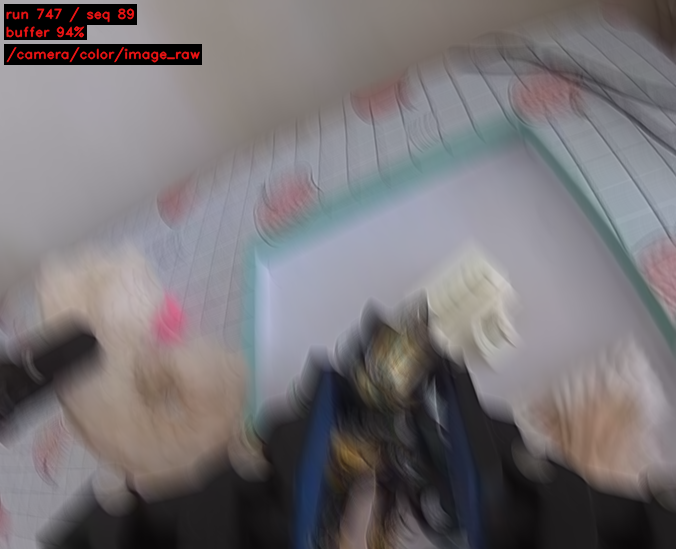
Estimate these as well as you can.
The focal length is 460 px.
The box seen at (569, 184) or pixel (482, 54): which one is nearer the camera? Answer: The box seen at (569, 184) is in front.
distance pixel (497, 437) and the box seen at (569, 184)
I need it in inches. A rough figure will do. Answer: My estimate is 8 inches.
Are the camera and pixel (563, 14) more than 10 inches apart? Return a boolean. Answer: True
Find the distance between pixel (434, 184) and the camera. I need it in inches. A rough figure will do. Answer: It's roughly 13 inches from the lens.
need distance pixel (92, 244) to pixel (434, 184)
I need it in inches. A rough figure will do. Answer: I get 26 inches.
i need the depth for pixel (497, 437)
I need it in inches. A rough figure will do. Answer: Looks like 3 inches.
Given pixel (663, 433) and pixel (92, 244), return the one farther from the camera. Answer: Pixel (92, 244) sits farther back.
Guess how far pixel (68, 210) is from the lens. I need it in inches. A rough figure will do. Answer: The depth is 27 inches.
